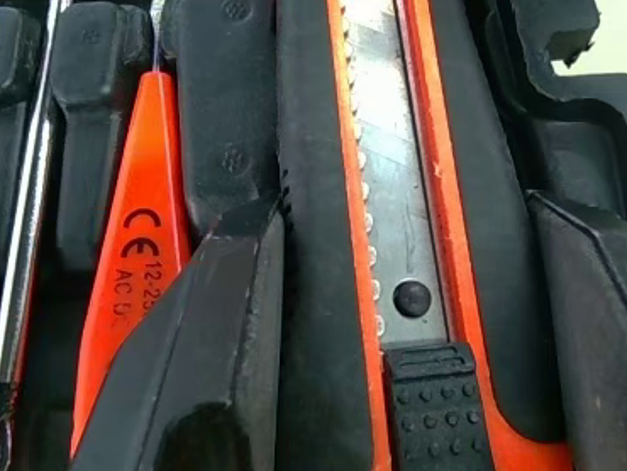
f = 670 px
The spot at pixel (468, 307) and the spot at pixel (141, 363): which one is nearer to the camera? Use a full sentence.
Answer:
Looking at the spot at pixel (468, 307) and the spot at pixel (141, 363), what sits nearer the lens is the spot at pixel (141, 363).
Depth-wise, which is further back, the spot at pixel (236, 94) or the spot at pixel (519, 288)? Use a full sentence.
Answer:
When the spot at pixel (236, 94) and the spot at pixel (519, 288) are compared by camera distance, the farther is the spot at pixel (236, 94).
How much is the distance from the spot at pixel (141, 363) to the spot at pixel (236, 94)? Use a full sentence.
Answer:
Between the spot at pixel (141, 363) and the spot at pixel (236, 94), the distance is 0.060 metres.
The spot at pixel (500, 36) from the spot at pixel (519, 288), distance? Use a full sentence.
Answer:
Between the spot at pixel (500, 36) and the spot at pixel (519, 288), the distance is 0.047 metres.
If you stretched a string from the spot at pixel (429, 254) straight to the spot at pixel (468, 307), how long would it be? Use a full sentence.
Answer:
The distance from the spot at pixel (429, 254) to the spot at pixel (468, 307) is 0.011 metres.
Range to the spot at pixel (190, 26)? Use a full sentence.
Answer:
Looking through the camera, the spot at pixel (190, 26) is about 0.116 metres away.
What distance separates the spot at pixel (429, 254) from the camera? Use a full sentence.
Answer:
The spot at pixel (429, 254) sits 0.093 metres from the camera.
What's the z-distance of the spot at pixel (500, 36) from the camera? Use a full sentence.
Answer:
The spot at pixel (500, 36) sits 0.109 metres from the camera.
